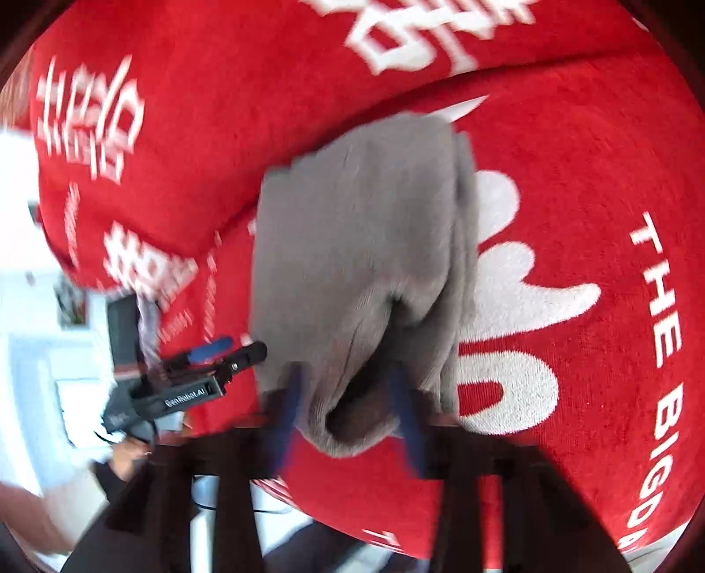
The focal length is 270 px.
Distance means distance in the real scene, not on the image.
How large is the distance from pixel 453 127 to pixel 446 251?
5.25 inches

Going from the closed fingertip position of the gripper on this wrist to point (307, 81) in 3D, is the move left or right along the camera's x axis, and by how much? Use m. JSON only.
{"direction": "left", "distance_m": 0.037}

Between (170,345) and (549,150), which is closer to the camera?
(549,150)

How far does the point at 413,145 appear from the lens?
180 millimetres

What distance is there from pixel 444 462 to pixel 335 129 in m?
0.299

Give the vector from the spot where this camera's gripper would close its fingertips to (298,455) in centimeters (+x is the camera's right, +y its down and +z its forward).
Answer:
(-6.0, 15.3, 16.0)

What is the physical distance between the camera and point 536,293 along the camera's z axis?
5.81 inches

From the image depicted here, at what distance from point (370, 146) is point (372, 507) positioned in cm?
34.3

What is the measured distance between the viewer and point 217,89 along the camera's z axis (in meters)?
0.190

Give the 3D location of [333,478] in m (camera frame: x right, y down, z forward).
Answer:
(-0.015, 0.193, 0.249)

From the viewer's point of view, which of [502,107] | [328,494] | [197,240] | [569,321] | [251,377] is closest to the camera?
[569,321]

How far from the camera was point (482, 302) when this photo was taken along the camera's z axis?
0.171 meters

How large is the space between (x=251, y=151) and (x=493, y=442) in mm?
338

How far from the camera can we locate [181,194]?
34.0 centimetres

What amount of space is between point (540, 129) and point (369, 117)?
0.562 feet

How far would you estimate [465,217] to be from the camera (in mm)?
173

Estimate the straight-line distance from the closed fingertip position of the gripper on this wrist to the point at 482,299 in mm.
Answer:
109

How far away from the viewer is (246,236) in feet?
1.406

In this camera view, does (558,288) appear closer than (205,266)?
Yes

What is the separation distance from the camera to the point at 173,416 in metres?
0.226

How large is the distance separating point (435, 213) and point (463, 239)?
0.027 metres

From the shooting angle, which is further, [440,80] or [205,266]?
[205,266]

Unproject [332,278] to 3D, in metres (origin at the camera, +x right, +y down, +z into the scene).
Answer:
(-0.012, -0.018, 0.224)

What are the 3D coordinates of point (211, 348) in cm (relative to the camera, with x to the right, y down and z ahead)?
(-18.0, 6.4, 32.3)

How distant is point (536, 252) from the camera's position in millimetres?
151

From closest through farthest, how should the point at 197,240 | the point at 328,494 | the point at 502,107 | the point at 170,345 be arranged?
the point at 502,107, the point at 328,494, the point at 197,240, the point at 170,345

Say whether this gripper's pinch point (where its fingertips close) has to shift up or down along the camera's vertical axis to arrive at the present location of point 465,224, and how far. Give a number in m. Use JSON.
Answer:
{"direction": "up", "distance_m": 0.090}
